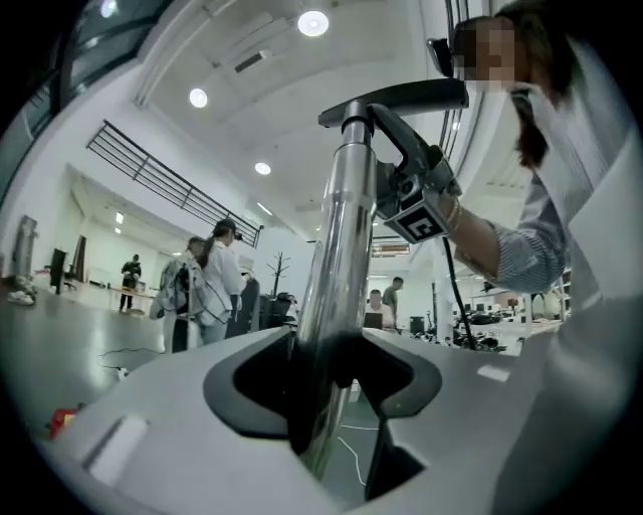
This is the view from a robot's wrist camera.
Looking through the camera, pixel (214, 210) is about 4.36 metres away.
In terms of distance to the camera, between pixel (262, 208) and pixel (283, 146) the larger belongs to pixel (262, 208).
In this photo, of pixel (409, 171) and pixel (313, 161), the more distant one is pixel (313, 161).
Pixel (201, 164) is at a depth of 3.74 metres.
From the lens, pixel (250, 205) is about 6.63 metres away.
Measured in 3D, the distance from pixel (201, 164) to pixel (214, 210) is 1.63 metres.
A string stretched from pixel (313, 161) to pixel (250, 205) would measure 3.62 metres.
